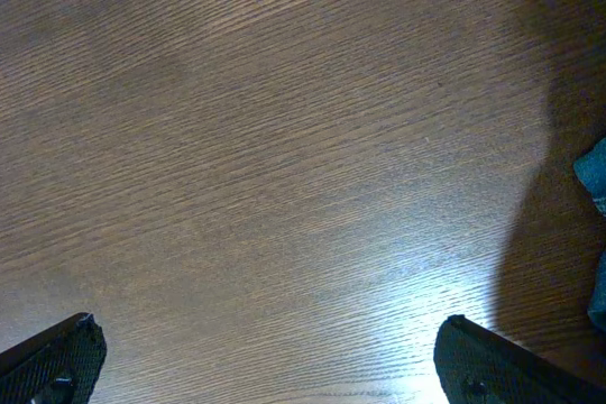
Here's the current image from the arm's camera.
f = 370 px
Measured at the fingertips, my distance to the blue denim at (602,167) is 24.7 cm.
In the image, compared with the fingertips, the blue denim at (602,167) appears higher.
